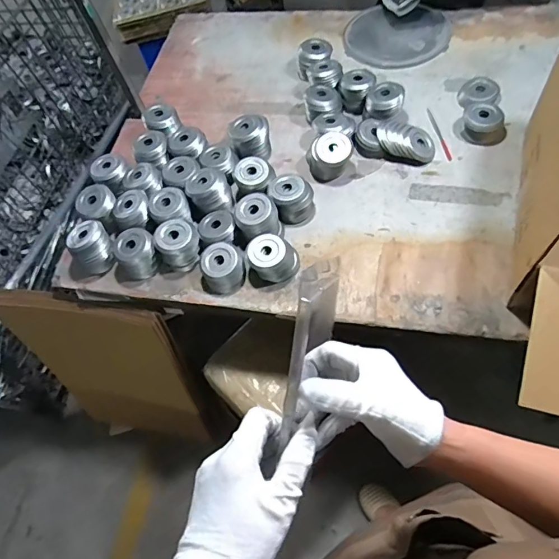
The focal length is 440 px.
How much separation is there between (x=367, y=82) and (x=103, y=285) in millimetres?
839

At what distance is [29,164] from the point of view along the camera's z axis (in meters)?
1.421

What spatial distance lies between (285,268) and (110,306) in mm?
423

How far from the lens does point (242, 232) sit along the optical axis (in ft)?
3.188

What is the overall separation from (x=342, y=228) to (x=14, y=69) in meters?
1.450

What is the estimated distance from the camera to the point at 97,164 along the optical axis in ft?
3.583

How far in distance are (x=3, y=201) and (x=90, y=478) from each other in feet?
3.278

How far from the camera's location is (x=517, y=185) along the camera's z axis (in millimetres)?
981

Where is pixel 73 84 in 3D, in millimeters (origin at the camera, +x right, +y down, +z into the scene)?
(-774, -732, 1649)

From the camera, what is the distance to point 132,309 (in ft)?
3.286

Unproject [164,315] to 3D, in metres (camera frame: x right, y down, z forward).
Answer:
(-0.265, 0.082, 1.012)

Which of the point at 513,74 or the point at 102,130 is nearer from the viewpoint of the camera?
the point at 513,74

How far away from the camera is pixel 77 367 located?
1.371 meters

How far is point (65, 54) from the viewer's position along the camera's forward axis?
1.638 metres

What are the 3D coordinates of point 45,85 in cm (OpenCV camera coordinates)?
(-85.1, -70.5, 159.6)

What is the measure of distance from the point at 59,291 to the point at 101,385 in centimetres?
51.7

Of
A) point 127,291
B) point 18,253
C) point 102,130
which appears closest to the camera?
point 127,291

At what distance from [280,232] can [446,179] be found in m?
0.417

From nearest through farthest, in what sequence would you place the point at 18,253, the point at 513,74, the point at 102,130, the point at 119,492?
the point at 513,74 → the point at 18,253 → the point at 119,492 → the point at 102,130

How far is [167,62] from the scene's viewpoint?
1.478m

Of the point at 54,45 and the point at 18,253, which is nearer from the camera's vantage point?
the point at 18,253

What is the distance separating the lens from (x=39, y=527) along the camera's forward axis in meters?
1.500

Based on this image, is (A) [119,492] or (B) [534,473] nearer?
(B) [534,473]
